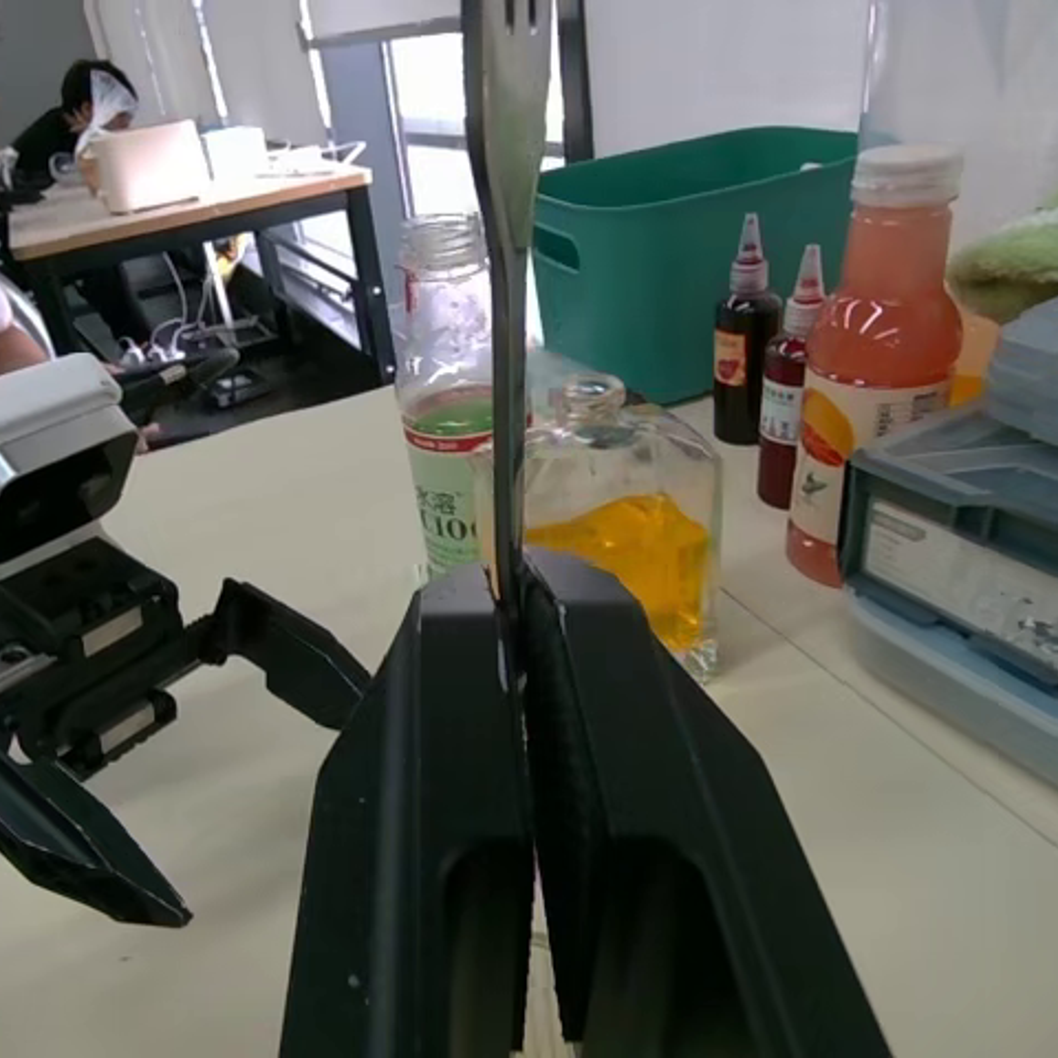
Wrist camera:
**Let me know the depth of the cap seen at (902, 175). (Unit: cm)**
34.6

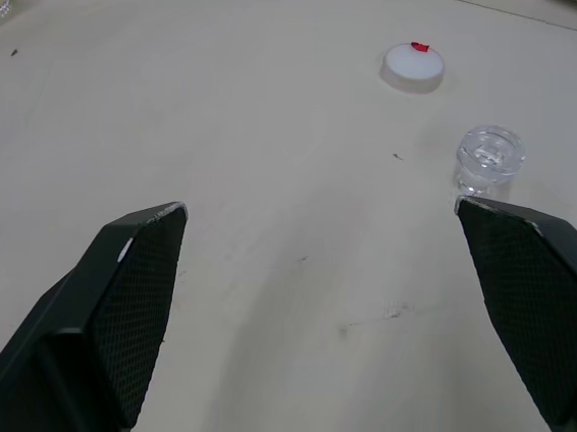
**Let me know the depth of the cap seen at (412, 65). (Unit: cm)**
24.6

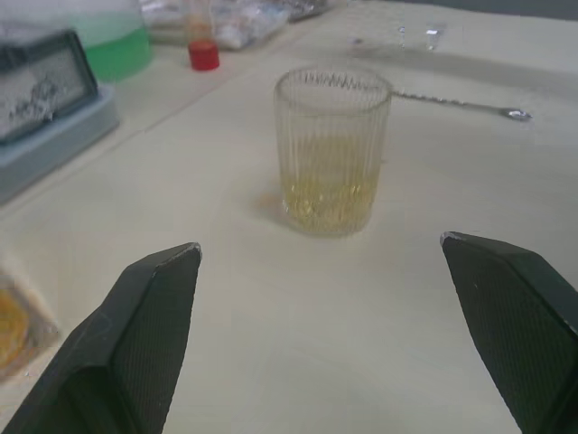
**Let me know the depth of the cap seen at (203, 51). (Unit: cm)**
44.0

